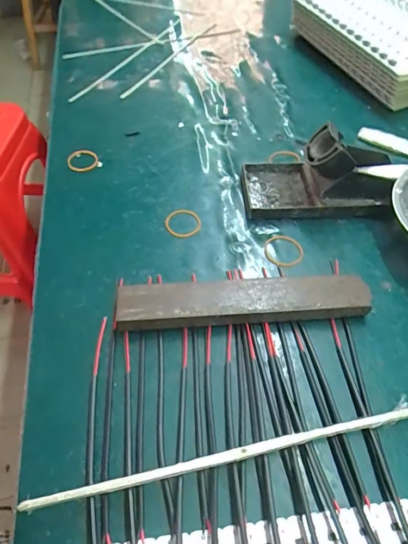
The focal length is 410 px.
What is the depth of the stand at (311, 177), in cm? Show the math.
Endpoints: (241, 186), (393, 181)
True size ≈ 14.9 cm
Size in the image = √((393 − 241)² + (186 − 181)²) = 152 px
Depth = focal length × true size ÷ size in the image = 410 × 14.9 ÷ 152 = 40.2 cm
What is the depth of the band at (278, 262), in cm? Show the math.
Endpoints: (264, 251), (303, 251)
True size ≈ 3.6 cm
Size in the image = 303 − 264 = 39 px
Depth = focal length × true size ÷ size in the image = 410 × 3.6 ÷ 39 = 37.8 cm
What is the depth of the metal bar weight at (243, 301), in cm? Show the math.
Endpoints: (115, 308), (371, 293)
True size ≈ 20.8 cm
Size in the image = √((371 − 115)² + (308 − 293)²) = 256 px
Depth = focal length × true size ÷ size in the image = 410 × 20.8 ÷ 256 = 33.3 cm
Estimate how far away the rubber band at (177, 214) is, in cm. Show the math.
Endpoints: (164, 223), (201, 223)
True size ≈ 3.6 cm
Size in the image = 201 − 164 = 37 px
Depth = focal length × true size ÷ size in the image = 410 × 3.6 ÷ 37 = 39.9 cm
